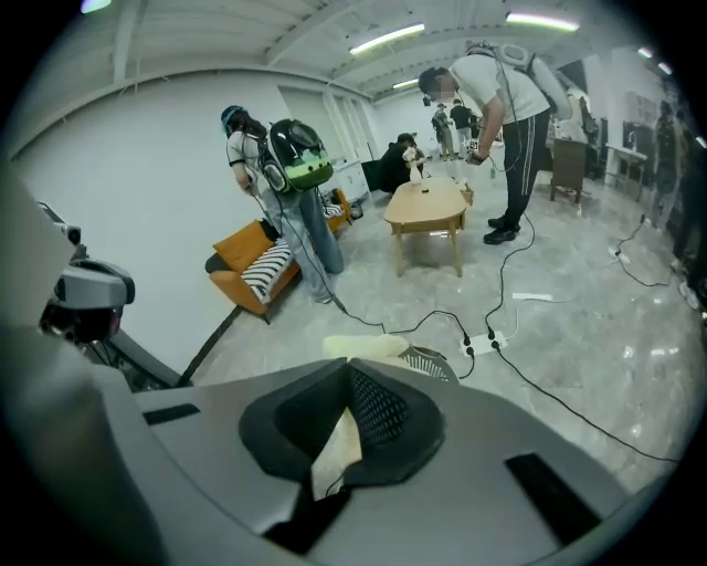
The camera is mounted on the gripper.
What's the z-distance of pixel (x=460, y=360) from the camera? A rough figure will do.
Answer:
The camera is 64 cm from pixel (x=460, y=360).
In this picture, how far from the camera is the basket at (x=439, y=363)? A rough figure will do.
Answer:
Somewhere near 47 cm.
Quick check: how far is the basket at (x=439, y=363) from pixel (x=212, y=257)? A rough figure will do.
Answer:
I get 193 cm.
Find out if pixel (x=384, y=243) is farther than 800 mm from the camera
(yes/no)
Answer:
yes
